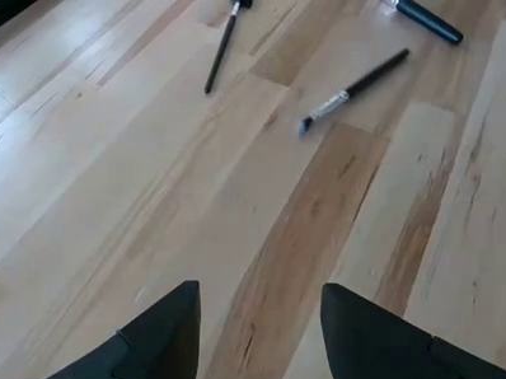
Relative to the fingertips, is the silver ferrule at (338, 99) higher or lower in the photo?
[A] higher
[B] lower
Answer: A
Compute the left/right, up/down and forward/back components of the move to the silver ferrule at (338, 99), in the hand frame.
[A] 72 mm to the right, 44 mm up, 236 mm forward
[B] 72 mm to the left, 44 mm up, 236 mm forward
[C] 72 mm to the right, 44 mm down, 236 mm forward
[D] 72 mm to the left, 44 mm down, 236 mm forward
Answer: A
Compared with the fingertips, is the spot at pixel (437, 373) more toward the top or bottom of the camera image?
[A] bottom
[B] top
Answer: A
